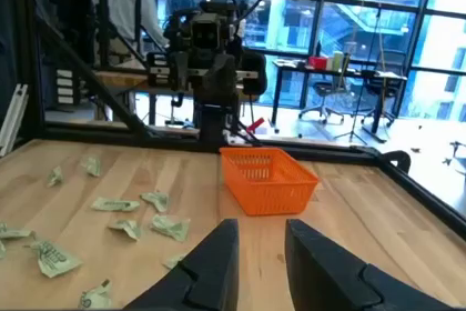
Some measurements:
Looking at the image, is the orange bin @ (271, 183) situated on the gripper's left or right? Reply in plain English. To center on the orange bin @ (271, 183), the arm must translate right.
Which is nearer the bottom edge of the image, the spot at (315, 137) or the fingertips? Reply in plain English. The fingertips are nearer the bottom of the image than the spot at (315, 137).
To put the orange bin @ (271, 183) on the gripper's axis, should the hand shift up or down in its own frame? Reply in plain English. In the gripper frame, pointing straight at the orange bin @ (271, 183) requires the gripper to move down.
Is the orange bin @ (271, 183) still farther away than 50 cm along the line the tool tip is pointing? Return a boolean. false
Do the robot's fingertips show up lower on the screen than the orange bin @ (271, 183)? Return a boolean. True.
